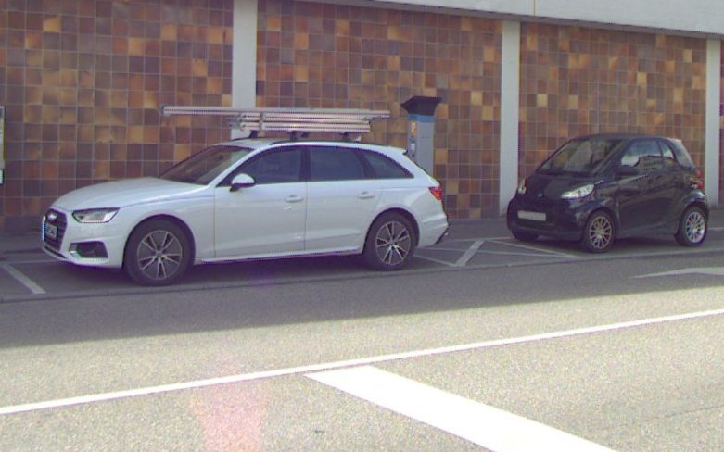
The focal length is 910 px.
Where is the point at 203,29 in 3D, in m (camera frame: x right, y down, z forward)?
(-2.42, -2.87, 13.54)

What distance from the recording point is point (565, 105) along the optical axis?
17.5m

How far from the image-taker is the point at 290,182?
9.83 m

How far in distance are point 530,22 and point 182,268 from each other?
9706 mm

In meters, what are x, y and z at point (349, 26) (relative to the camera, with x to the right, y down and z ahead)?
(-0.22, -3.14, 14.86)

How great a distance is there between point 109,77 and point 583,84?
30.3ft

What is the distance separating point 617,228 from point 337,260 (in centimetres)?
439

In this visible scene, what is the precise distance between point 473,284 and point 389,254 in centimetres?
150

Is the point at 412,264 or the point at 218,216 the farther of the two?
the point at 412,264

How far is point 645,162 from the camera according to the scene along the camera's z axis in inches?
532

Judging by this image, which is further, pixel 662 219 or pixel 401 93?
pixel 401 93

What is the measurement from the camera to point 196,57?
44.4ft

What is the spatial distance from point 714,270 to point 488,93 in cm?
648

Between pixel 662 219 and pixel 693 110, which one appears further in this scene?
pixel 693 110

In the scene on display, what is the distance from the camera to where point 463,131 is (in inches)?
642

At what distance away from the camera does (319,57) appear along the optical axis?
14.6 metres

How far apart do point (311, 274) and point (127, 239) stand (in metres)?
2.06

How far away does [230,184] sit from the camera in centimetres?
940

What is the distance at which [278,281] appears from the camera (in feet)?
31.1

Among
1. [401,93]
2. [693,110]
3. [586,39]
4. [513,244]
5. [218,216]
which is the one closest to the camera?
[218,216]

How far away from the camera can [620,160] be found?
42.1ft

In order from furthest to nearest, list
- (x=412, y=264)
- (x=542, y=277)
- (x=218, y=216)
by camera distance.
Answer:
(x=412, y=264) > (x=542, y=277) > (x=218, y=216)

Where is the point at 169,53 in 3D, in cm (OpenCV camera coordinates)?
(-288, -246, 1326)
